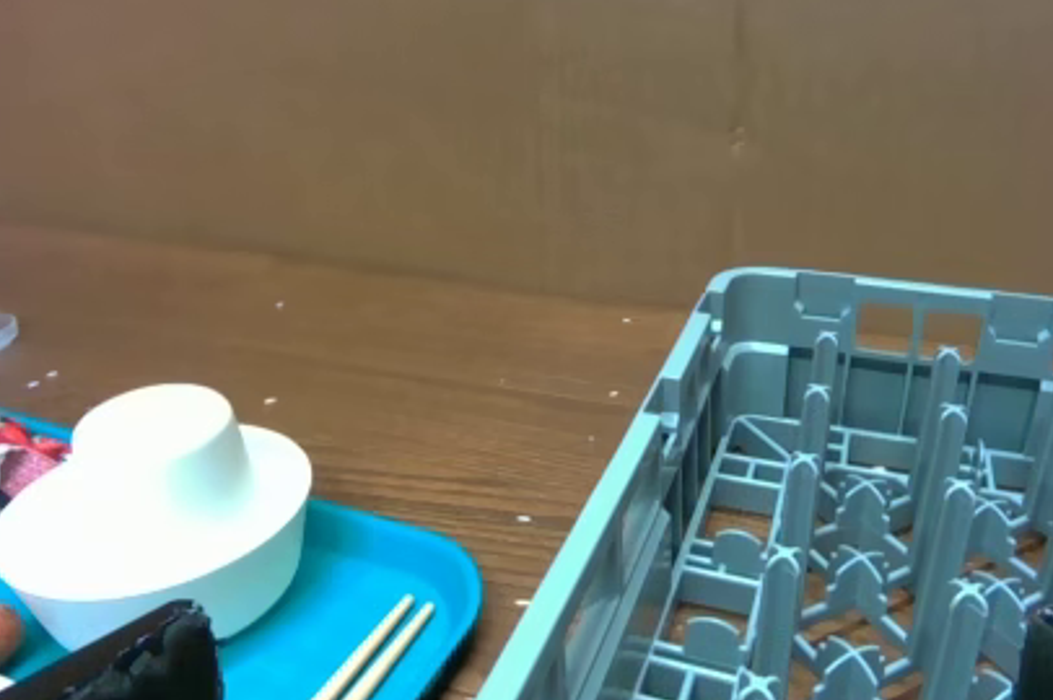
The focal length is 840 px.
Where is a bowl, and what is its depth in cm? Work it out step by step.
Position in the image: (159, 522)
Opposite edges: (71, 451), (261, 616)
Span in pixels = sqrt((261 - 71)^2 + (616 - 451)^2) = 252 px
True span: about 9.7 cm
Depth = focal length * true span / span in pixels = 840 * 9.7 / 252 = 32.3 cm
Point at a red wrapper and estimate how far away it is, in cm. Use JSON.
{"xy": [3, 431], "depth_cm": 42.6}
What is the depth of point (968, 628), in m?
0.227
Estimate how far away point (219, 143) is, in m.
0.723
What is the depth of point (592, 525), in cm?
25.2
